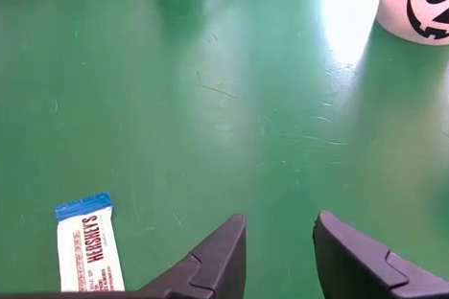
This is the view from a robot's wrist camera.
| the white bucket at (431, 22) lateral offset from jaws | Right 0.194 metres |
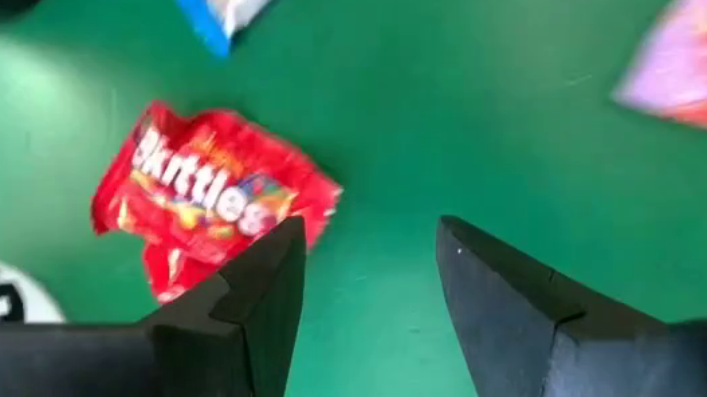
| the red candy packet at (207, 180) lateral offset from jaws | Left 0.054 metres |
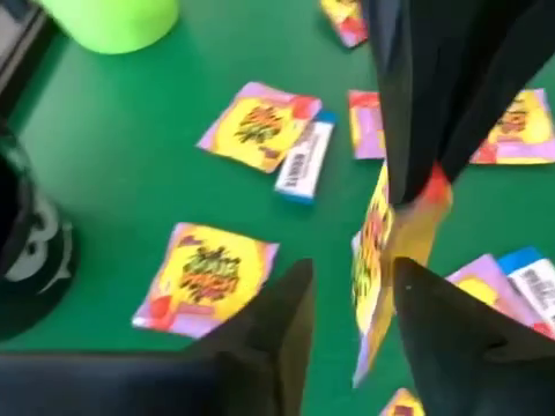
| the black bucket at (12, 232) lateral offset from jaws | Left 0.176 metres |
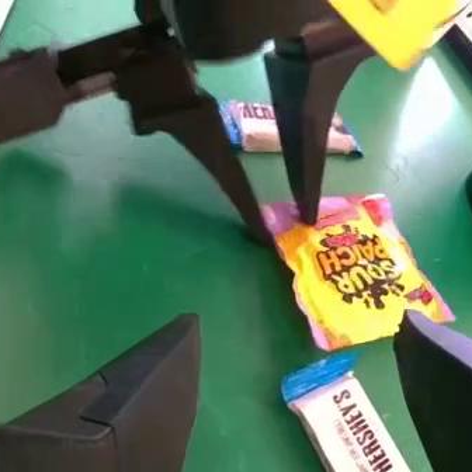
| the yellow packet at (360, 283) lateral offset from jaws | Right 0.032 metres |
